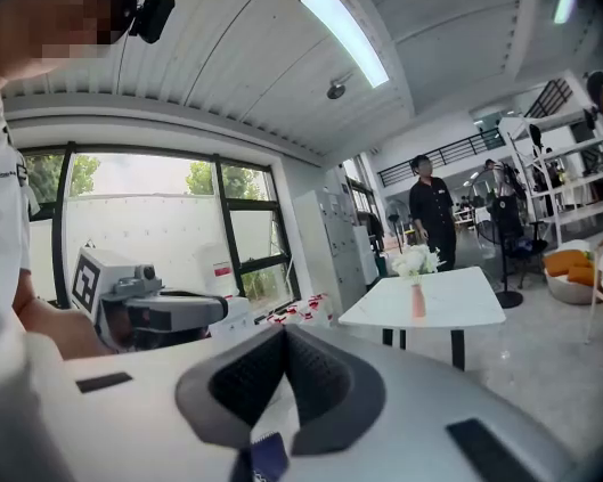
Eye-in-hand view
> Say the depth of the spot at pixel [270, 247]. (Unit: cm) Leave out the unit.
245
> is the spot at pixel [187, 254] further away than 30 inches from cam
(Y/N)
Y
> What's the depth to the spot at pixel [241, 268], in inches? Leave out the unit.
76
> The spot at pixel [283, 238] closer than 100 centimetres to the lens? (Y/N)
N
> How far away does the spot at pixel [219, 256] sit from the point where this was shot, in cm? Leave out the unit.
125
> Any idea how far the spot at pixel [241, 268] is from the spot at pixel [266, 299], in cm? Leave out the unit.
61
